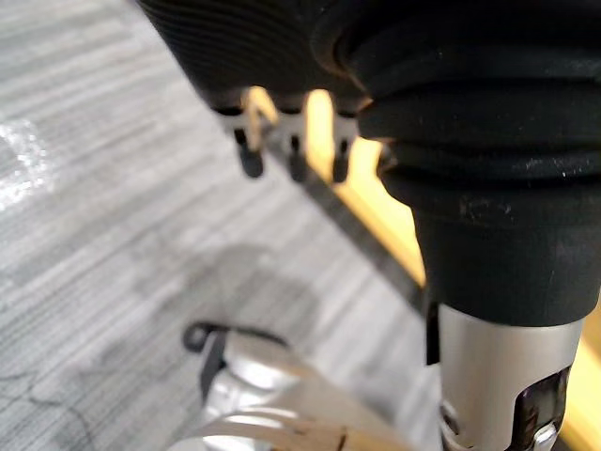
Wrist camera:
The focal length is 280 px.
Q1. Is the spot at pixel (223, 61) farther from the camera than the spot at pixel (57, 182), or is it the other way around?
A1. The spot at pixel (57, 182)

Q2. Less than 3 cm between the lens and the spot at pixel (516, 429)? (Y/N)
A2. N

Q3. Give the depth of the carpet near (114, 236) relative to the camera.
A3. 52.0 cm

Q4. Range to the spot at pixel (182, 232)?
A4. 56.4 cm

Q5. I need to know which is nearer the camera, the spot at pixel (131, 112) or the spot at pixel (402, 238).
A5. The spot at pixel (402, 238)

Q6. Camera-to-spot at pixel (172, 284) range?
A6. 52.9 cm

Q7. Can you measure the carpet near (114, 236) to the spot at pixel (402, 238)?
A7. 52.1 cm

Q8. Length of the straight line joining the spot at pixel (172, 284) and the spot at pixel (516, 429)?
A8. 55.4 cm

